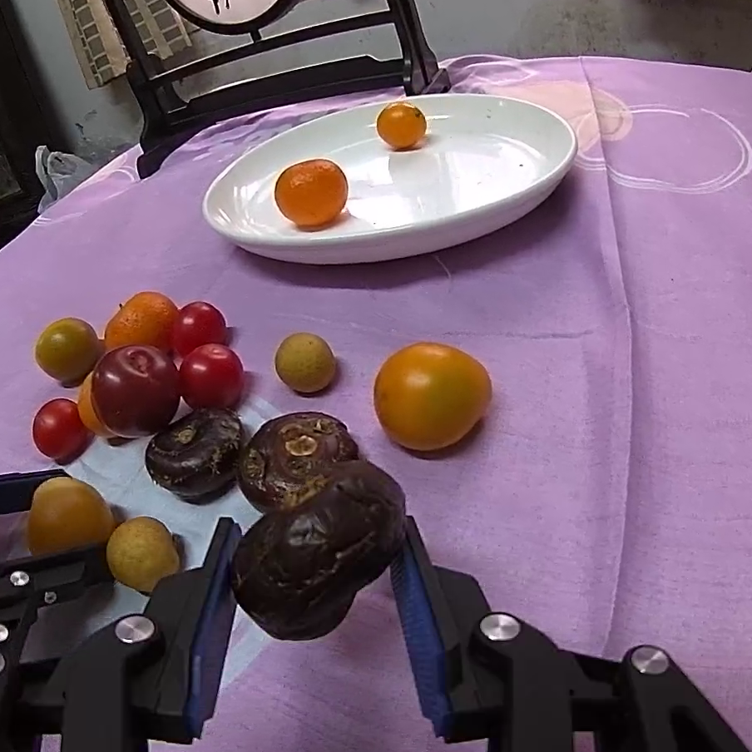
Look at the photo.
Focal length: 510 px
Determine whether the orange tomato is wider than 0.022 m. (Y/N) Y.
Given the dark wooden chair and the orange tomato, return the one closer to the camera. The orange tomato.
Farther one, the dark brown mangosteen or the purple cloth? The purple cloth.
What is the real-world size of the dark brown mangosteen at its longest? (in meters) 0.044 m.
